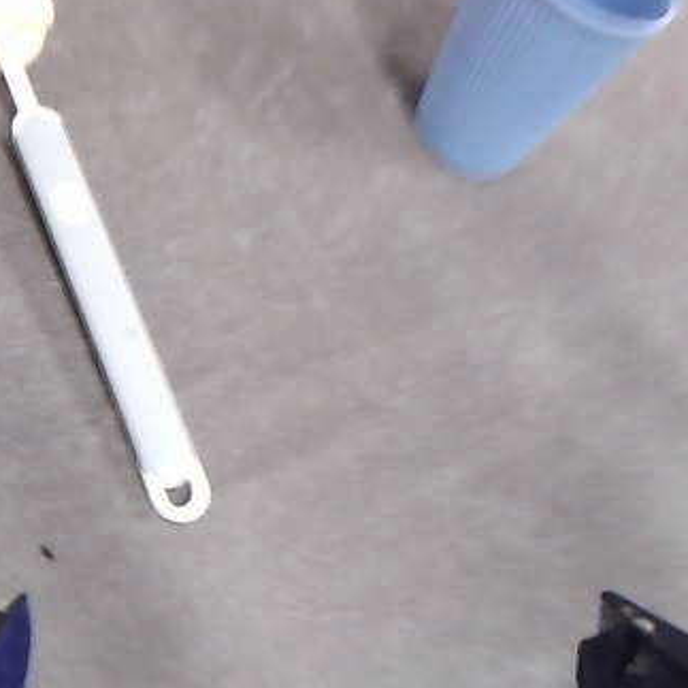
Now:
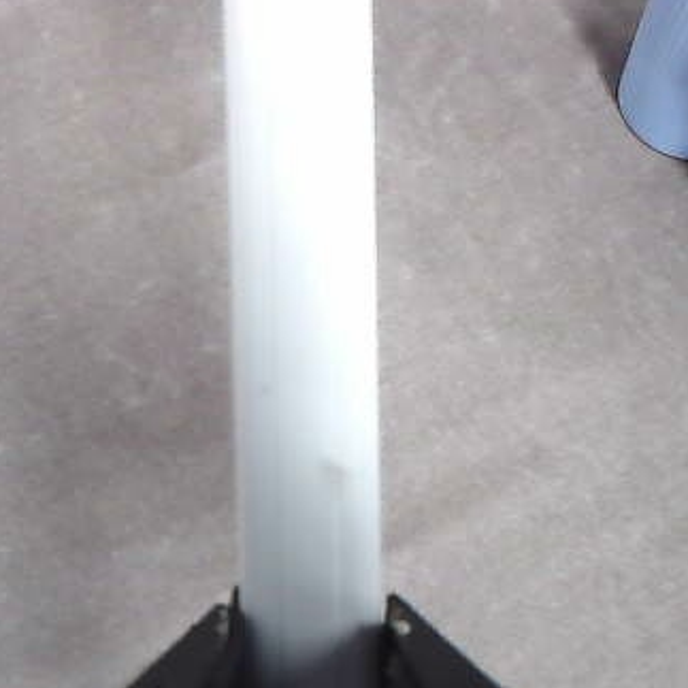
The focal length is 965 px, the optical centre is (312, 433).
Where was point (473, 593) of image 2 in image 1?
[315, 522]
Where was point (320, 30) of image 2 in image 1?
out of view
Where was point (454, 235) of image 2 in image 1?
[284, 214]
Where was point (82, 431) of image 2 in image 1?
out of view
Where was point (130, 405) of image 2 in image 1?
out of view
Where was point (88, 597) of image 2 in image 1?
out of view
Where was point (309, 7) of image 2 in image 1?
out of view
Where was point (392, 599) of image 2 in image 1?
on the gripper
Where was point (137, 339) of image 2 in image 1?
out of view
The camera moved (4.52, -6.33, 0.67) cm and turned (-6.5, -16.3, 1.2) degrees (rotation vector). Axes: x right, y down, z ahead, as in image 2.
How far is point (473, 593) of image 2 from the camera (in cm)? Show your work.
In image 1: (315, 522)
Lens distortion: small
Corrected for the turn = (315, 522) rotated by (6.5, 16.3, -1.2) degrees = (598, 410)
Parallax in y = 410 − 593 = -183 px
Pixels from centre = 410 − 433 = -23 px
Depth = (focal length × move down − pixels from centre × move ahead) ÷ parallax = (965 × (-6.33) − (-23) × 0.67) ÷ (-183) = (-6108.45 − (-15.41)) ÷ (-183) = -6093.04 ÷ (-183) = 33.3 cm
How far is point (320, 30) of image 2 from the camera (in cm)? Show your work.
In image 1: out of view, so can't triangulate
Estimated depth ≈ 11.1 cm
